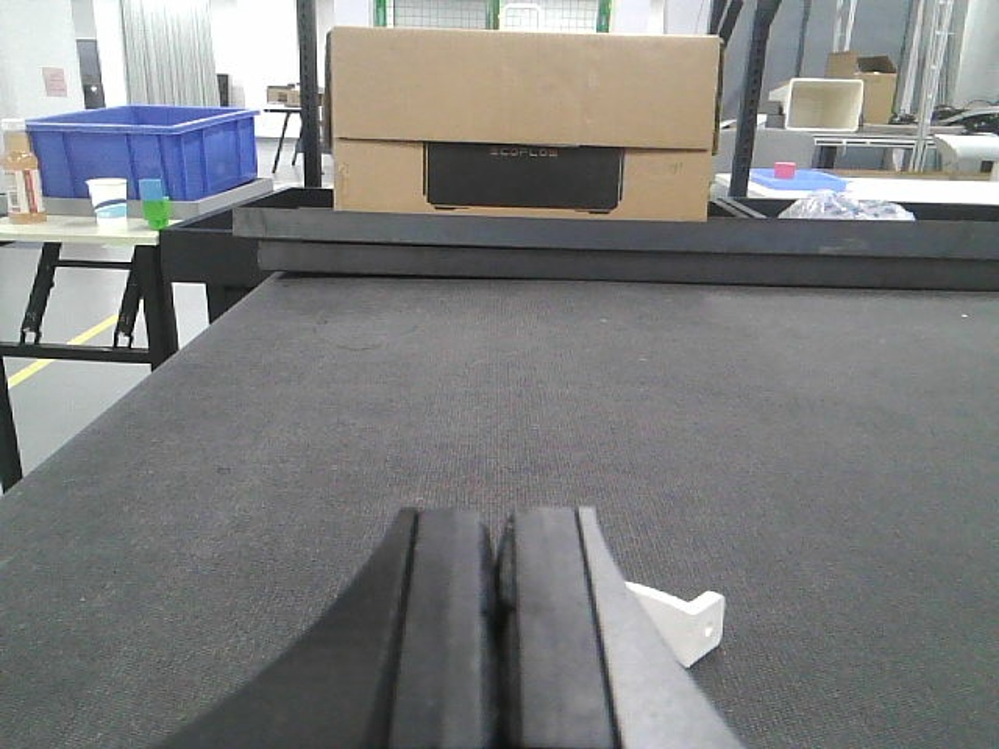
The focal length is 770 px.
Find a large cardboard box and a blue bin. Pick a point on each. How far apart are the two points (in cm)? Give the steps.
Large cardboard box: at (525, 122), depth ~ 92.2 cm
Blue bin: at (144, 149), depth ~ 137.7 cm
Gap in the image plane ~ 65.5 cm
Depth gap = 137.7 - 92.2 = 45.5 cm
Distance = sqrt(gap in the image plane**2 + depth gap**2) = sqrt(65.5**2 + 45.5**2) = 79.8 cm
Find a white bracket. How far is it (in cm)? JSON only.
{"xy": [687, 620], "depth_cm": 32.5}
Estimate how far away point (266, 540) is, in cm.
41.0
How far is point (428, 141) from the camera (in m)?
0.92
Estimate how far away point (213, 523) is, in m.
0.43
